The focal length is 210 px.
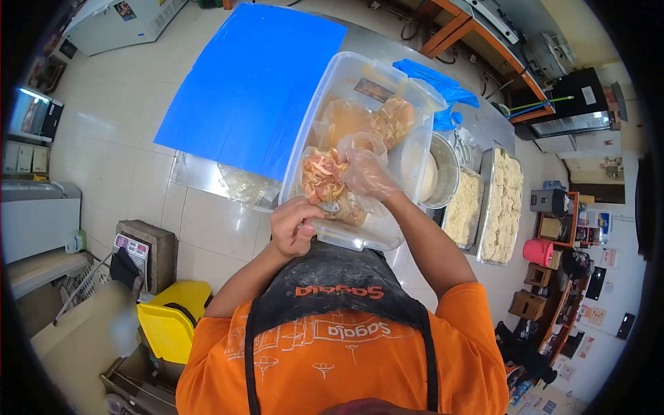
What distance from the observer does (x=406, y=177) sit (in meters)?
0.488

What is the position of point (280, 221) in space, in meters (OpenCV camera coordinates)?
(-0.068, 0.023, 0.307)

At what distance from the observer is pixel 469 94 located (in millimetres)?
563

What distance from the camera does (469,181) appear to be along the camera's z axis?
71.2cm

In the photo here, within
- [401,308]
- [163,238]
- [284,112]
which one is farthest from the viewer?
[163,238]

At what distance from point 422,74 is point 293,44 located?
47.2cm

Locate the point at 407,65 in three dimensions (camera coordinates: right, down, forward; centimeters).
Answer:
(30.0, -52.3, 63.1)

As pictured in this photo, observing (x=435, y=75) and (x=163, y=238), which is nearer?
(x=435, y=75)

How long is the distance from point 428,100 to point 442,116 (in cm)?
32.8

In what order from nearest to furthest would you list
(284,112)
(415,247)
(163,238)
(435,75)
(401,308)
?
1. (401,308)
2. (415,247)
3. (284,112)
4. (435,75)
5. (163,238)

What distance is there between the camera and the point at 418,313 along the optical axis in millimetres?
234

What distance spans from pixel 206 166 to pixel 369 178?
468 mm

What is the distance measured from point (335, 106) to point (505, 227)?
844mm

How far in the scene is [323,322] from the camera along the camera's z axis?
0.746 feet

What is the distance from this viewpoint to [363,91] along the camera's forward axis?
522 millimetres

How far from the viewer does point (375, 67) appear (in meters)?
0.416

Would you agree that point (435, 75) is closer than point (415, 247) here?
No

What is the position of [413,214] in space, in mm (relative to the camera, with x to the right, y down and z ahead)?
(154, 14, 359)

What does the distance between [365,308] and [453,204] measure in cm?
64.0

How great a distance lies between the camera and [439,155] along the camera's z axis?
640 mm

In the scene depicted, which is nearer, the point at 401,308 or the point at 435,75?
the point at 401,308

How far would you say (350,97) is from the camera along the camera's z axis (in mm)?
566

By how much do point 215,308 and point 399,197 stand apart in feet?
1.363
